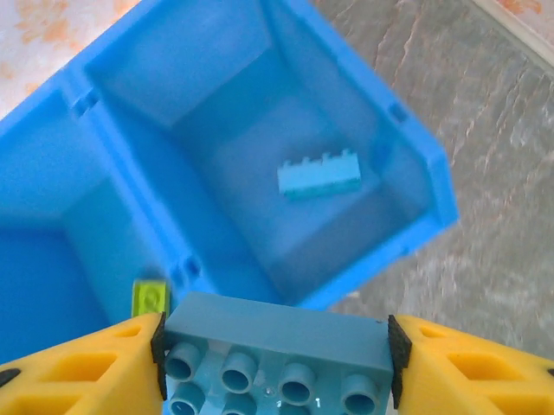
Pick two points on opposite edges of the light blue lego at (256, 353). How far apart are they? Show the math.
Physical size: about 5.5 cm
Edge pixels: (169, 353), (389, 353)
Size in the image = 389 - 169 = 220 px
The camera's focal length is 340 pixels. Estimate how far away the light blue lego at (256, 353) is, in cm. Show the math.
Distance from the camera = focal length * physical size / size in the image = 340 * 5.5 / 220 = 8.5 cm
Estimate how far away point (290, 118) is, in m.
0.308
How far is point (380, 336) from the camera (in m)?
0.087
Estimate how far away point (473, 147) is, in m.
0.274
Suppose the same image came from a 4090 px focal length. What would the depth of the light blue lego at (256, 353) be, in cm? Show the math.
Distance from the camera = focal length * physical size / size in the image = 4090 * 5.5 / 220 = 102.2 cm
